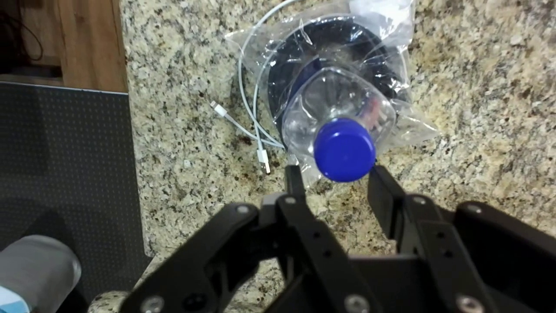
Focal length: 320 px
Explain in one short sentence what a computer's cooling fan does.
It moves air through the computer to carry heat away from its parts.
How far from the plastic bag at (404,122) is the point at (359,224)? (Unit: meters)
~0.130m
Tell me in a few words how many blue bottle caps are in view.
One blue cap
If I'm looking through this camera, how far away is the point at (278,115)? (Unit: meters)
~0.300m
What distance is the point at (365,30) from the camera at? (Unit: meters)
~0.278m
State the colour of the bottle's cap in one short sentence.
The bottle's cap is blue.
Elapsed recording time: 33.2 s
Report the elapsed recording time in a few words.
33.2 seconds
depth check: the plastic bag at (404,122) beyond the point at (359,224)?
No
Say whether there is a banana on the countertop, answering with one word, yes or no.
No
